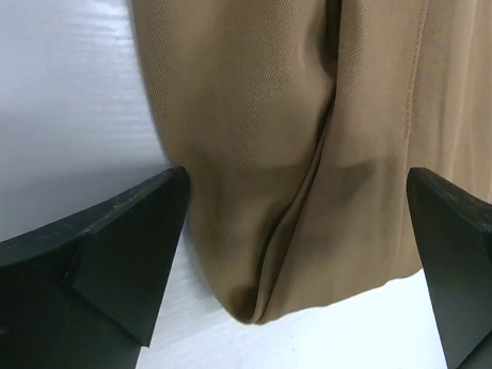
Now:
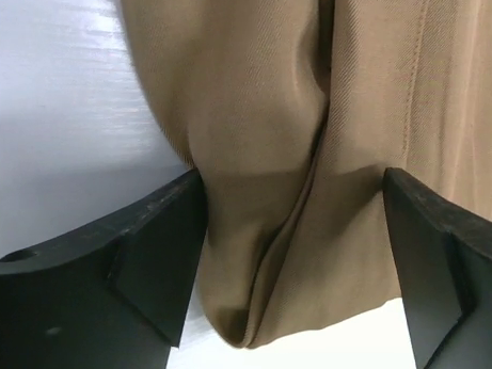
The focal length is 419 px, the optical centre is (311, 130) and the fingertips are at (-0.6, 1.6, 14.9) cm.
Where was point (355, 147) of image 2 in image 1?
[360, 131]
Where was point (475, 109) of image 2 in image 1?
[472, 98]
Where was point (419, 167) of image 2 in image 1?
[420, 152]
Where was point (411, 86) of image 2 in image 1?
[413, 74]
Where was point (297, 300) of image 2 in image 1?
[304, 279]
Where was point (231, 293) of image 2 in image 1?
[238, 274]
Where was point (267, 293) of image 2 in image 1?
[274, 274]
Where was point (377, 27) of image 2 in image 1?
[381, 17]
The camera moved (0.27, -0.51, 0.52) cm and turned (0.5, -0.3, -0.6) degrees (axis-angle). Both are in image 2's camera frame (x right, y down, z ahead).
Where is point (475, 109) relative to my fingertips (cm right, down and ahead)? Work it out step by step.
Match in image 1: (472, 98)
Lens distortion: small, but there's too little parallax to triangulate reliably
Depth ≈ 19.8 cm
Right of the camera = (x − centre x) × depth ÷ focal length = (475 − 311) × 19.8 ÷ 419 = 7.7 cm
Down from the camera = (y − centre y) × depth ÷ focal length = (109 − 130) × 19.8 ÷ 419 = -1.0 cm
Offset = (right, down, depth) − fingertips = (7.7, -1.0, 19.8) − (-0.6, 1.6, 14.9) = (8.3, -2.6, 4.9) cm
Between the fingers? no
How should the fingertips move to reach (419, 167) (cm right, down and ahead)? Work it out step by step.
Match in image 1: (420, 152)
Lens distortion: small, but there's too little parallax to triangulate reliably
Depth ≈ 16.1 cm
Right of the camera = (x − centre x) × depth ÷ focal length = (419 − 311) × 16.1 ÷ 419 = 4.1 cm
Down from the camera = (y − centre y) × depth ÷ focal length = (167 − 130) × 16.1 ÷ 419 = 1.4 cm
Offset = (right, down, depth) − fingertips = (4.1, 1.4, 16.1) − (-0.6, 1.6, 14.9) = (4.7, -0.2, 1.2) cm
Between the fingers? maybe
